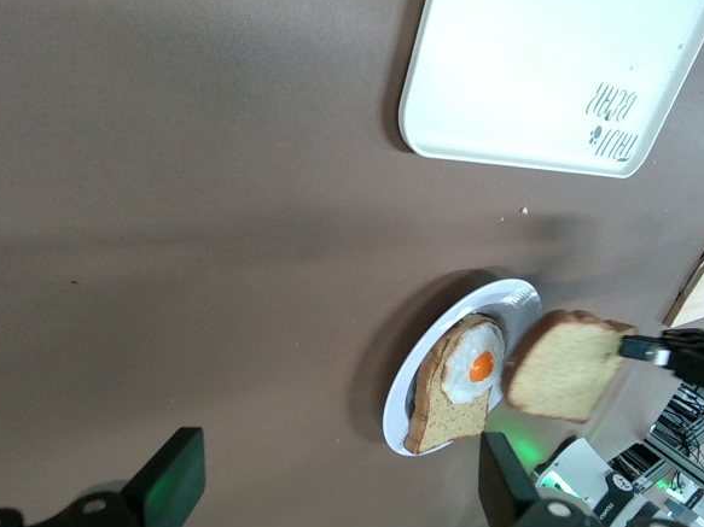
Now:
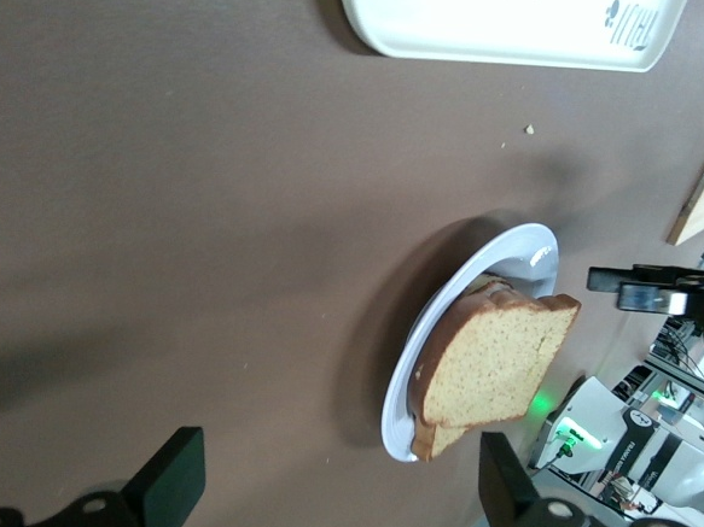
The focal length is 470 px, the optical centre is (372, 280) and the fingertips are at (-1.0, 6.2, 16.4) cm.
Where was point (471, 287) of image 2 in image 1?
[466, 321]
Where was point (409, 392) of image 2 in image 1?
[408, 394]
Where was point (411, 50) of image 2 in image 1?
[438, 153]
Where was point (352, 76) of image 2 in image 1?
[396, 164]
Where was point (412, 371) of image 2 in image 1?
[413, 376]
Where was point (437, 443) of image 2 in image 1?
[425, 441]
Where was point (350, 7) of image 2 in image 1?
[401, 126]
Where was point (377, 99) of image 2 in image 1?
[411, 180]
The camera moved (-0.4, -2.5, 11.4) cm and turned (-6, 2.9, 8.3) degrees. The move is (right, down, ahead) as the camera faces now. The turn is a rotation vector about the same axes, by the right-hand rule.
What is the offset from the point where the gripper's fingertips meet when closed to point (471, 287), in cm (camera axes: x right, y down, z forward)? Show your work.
In image 1: (466, 321)
Lens distortion: small
Without the rotation = (466, 321) rotated by (6, -2.9, -8.3) degrees = (443, 260)
Shift in x = 443 - 471 = -28 px
Pixels from centre = 443 - 372 = 71 px
Depth = (focal length · move right - pixels from centre · move ahead) / shift = (470 · (-0.4) - 71 · 11.4) / (-28) = (-188 - 809.4) / (-28) = -997.4 / (-28) = 35.6 cm
Right of the camera = (x - centre x) · depth / focal length = (471 - 372) · 35.6 / 470 = 7.5 cm
Down from the camera = (y - centre y) · depth / focal length = (287 - 280) · 35.6 / 470 = 0.5 cm
Offset = (right, down, depth) - fingertips = (7.5, 0.5, 35.6) - (-1.0, 6.2, 16.4) = (8.5, -5.7, 19.2) cm
Would closing now pinch that exact spot? no
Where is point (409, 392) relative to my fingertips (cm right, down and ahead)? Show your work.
In image 1: (408, 394)
Lens distortion: small
Without the rotation = (408, 394) rotated by (6, -2.9, -8.3) degrees = (396, 338)
Shift in y = 338 - 392 = -54 px
Pixels from centre = 338 - 280 = 58 px
Depth = (focal length · move down - pixels from centre · move ahead) / shift = (470 · (-2.5) - 58 · 11.4) / (-54) = (-1175 - 661.2) / (-54) = -1836.2 / (-54) = 34.0 cm
Right of the camera = (x - centre x) · depth / focal length = (409 - 372) · 34.0 / 470 = 2.7 cm
Down from the camera = (y - centre y) · depth / focal length = (392 - 280) · 34.0 / 470 = 8.1 cm
Offset = (right, down, depth) - fingertips = (2.7, 8.1, 34.0) - (-1.0, 6.2, 16.4) = (3.7, 1.9, 17.6) cm
Would closing now pinch that exact spot? no
